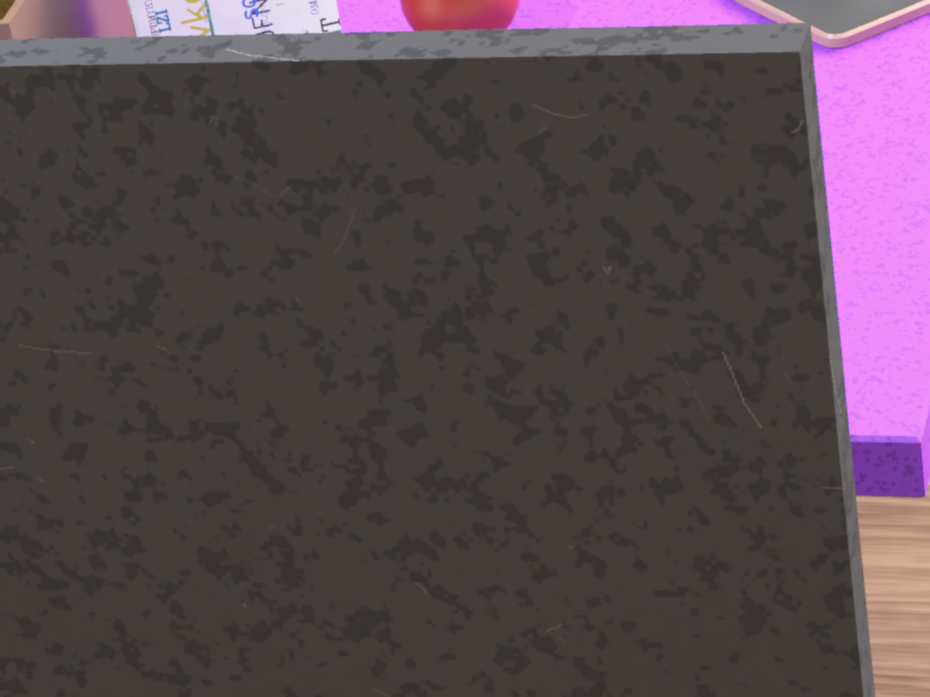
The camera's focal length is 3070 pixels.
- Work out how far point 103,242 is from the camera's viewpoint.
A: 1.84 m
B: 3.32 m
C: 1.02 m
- C
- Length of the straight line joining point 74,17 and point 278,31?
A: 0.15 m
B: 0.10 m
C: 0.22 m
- B
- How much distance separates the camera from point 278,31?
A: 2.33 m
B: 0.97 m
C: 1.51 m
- C
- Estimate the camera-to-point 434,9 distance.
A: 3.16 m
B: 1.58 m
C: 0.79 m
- B
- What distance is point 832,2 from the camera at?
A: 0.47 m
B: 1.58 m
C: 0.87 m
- B
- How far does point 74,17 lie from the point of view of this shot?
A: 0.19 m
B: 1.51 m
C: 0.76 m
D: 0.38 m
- B
